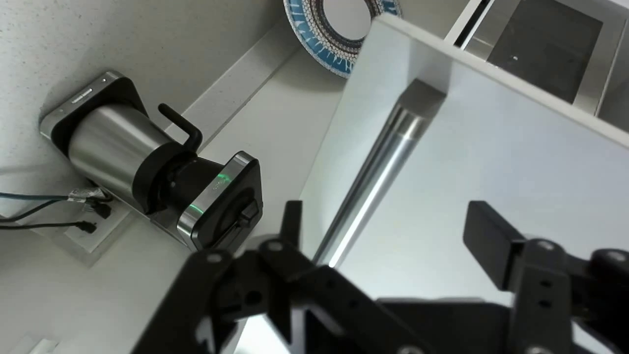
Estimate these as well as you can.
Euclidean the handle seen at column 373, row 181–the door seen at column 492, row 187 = 5.5 cm
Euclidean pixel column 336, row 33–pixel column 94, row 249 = 82.0 cm
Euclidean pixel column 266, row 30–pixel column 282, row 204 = 54.4 cm
